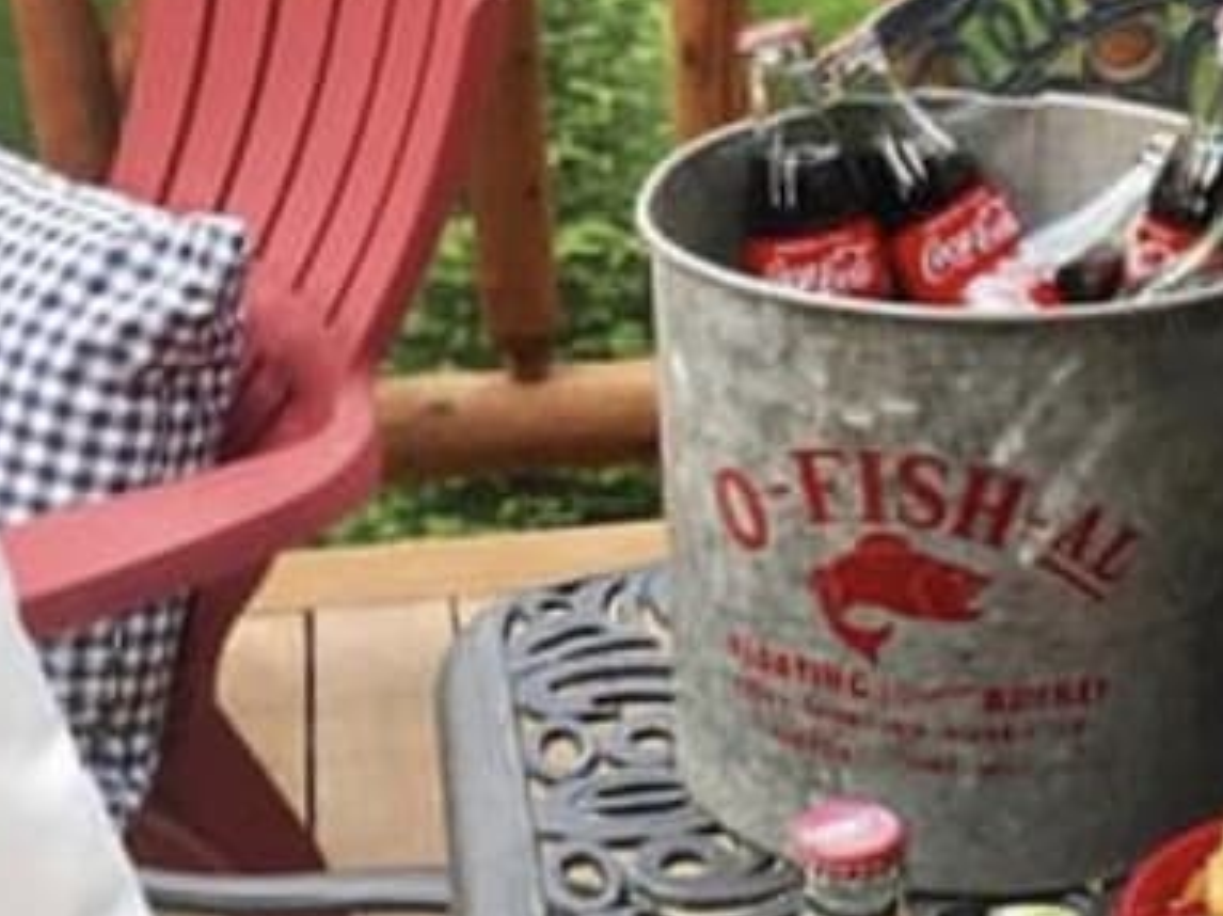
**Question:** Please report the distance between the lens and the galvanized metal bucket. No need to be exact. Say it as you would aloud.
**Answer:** one hundred thirty-nine centimetres

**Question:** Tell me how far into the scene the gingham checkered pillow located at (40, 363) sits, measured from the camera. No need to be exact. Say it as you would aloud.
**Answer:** two hundred twelve centimetres

